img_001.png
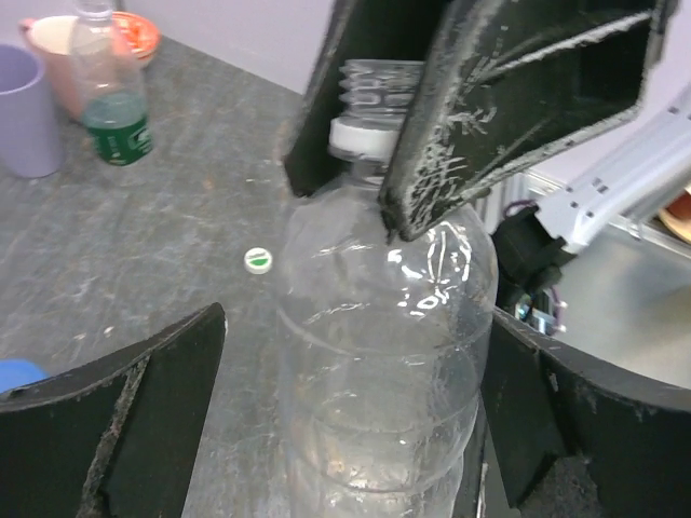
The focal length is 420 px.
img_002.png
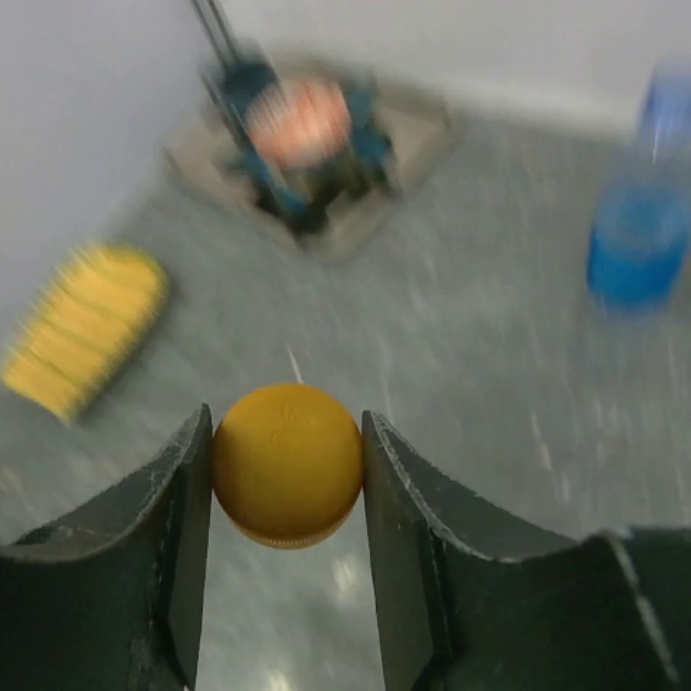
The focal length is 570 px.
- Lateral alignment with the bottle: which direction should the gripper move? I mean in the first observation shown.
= left
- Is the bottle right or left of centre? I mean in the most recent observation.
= right
